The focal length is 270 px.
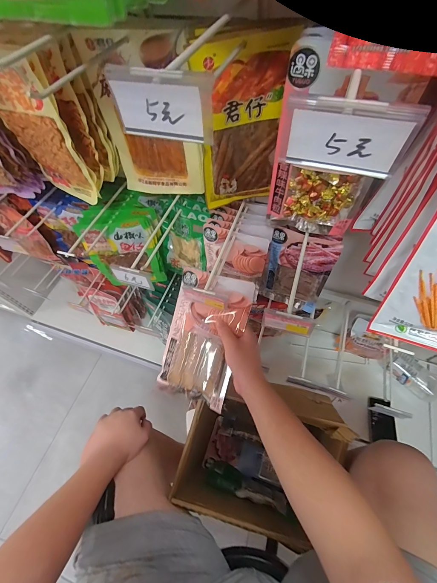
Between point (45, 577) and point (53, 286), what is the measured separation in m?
1.220

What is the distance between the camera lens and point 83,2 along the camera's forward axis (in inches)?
9.29

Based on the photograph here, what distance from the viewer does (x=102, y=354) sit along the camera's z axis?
1.255 meters

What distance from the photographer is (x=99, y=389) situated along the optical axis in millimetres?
1179

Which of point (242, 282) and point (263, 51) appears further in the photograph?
point (242, 282)

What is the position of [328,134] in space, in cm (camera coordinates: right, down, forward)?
(7.3, -10.5, 17.7)

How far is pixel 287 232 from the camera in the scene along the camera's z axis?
57.3cm

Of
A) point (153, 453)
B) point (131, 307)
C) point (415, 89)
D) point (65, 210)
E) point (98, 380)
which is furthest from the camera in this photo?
point (98, 380)

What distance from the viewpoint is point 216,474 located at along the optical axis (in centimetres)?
71.4

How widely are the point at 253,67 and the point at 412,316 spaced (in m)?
0.383

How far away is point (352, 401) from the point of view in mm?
974

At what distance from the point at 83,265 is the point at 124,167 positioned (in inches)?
22.15

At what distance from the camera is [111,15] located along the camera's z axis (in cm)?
24.8

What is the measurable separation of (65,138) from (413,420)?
1333mm

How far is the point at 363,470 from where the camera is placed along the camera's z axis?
523 millimetres

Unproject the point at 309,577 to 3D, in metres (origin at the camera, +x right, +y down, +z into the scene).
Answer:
(0.151, 0.475, 0.442)

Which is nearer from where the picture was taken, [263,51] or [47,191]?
[263,51]

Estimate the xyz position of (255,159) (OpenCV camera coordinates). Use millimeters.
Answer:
(63, -224, 451)

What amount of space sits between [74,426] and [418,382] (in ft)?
4.378

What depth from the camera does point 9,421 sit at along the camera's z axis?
114.9cm

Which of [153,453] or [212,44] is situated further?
[153,453]

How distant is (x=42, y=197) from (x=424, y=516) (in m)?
0.966

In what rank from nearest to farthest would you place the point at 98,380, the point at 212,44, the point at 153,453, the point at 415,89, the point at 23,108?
the point at 415,89 < the point at 212,44 < the point at 23,108 < the point at 153,453 < the point at 98,380
